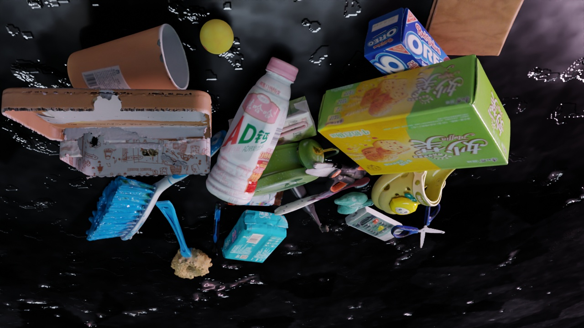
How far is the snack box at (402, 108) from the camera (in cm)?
56.6
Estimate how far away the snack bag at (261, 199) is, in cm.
75.6
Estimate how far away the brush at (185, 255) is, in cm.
82.8
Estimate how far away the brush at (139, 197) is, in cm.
68.4
